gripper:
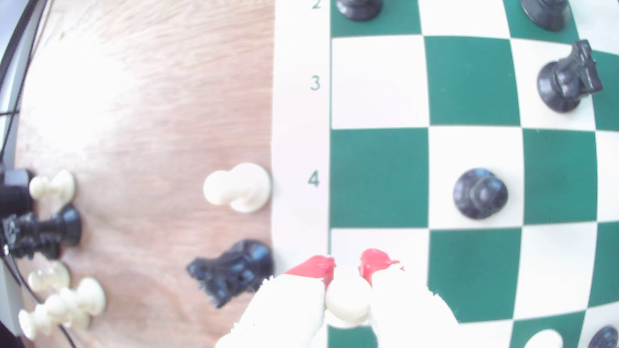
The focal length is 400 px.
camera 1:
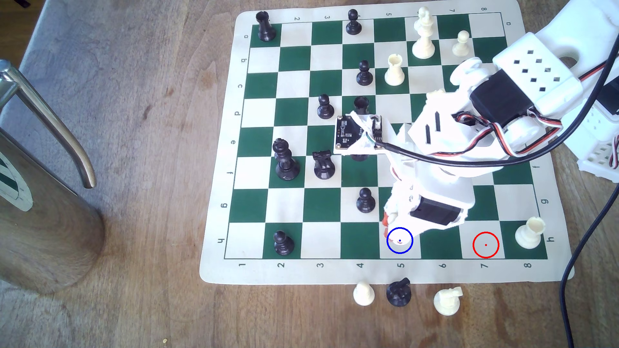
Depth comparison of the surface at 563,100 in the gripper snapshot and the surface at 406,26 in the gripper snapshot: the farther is the surface at 406,26 in the gripper snapshot.
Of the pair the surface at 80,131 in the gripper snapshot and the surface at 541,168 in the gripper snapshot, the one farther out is the surface at 80,131 in the gripper snapshot.
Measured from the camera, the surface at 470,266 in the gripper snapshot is 5.3 in away.
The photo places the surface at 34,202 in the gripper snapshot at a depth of 7.6 in.
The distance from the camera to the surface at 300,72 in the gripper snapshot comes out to 6.0 in.
